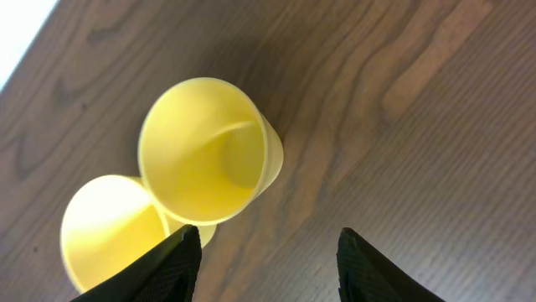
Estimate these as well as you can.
**Question:** pointing line of jaws within 24 mm of the yellow cup located at [211, 148]
**Answer:** no

**Question:** Let me know the depth of the yellow cup located at [211, 148]. Report lengths in mm. No need to be exact.
**Answer:** approx. 214 mm

